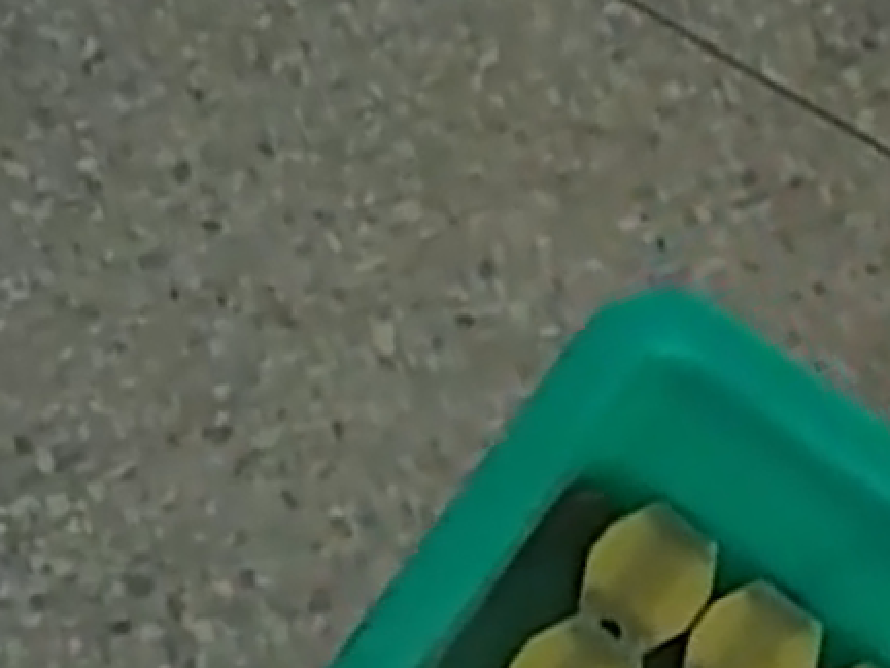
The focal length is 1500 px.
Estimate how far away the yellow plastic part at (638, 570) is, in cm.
32.5
